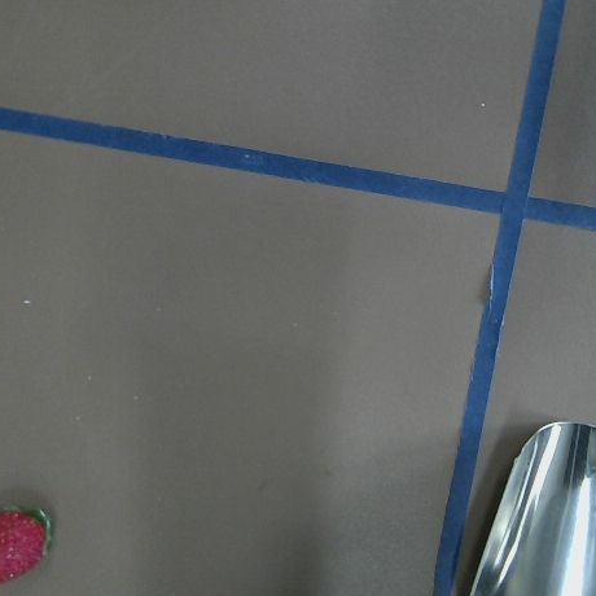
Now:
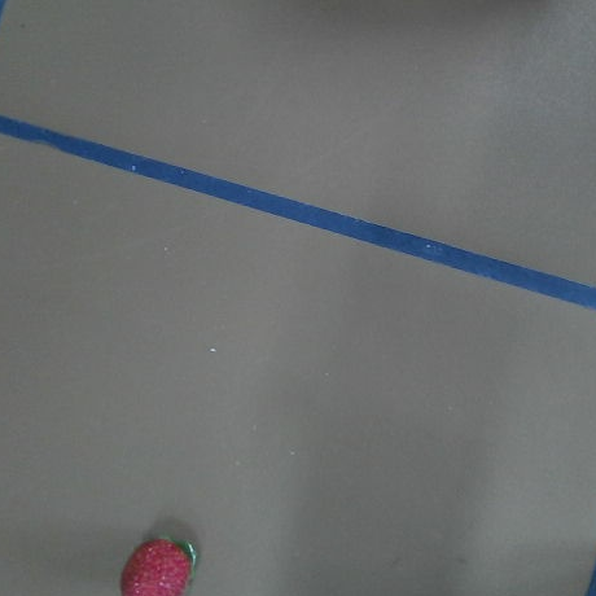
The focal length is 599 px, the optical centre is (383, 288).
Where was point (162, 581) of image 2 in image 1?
[10, 553]
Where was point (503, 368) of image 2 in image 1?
[343, 275]
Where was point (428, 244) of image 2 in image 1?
[246, 153]
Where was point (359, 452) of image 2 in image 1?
[207, 385]
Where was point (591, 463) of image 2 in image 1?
[442, 357]
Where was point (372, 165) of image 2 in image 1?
[171, 71]
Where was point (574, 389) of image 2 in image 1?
[417, 286]
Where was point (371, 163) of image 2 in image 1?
[170, 70]
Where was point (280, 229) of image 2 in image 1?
[79, 157]
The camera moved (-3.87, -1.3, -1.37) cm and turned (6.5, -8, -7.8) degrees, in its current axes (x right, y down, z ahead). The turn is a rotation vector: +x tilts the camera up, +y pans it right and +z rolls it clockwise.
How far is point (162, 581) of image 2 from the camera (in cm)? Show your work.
In image 1: (10, 553)
Lens distortion: small
With the camera's turn undone = (10, 553) rotated by (-6.5, 8, 7.8) degrees = (67, 566)
Shift in x = 67 - 162 = -95 px
Pixels from centre = 67 - 383 = -316 px
Depth = (focal length × move right - pixels from centre × move ahead) / shift = (599 × (-3.87) - (-316) × (-1.37)) / (-95) = (-2318.13 - 432.92) / (-95) = -2751.05 / (-95) = 29.0 cm
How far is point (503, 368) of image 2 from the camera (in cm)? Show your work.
In image 1: (343, 275)
Lens distortion: small
With the camera's turn undone = (343, 275) rotated by (-6.5, 8, 7.8) degrees = (424, 343)
Shift in x = 424 - 503 = -79 px
Pixels from centre = 424 - 383 = 41 px
Depth = (focal length × move right - pixels from centre × move ahead) / shift = (599 × (-3.87) - 41 × (-1.37)) / (-79) = (-2318.13 - (-56.17)) / (-79) = -2261.96 / (-79) = 28.6 cm
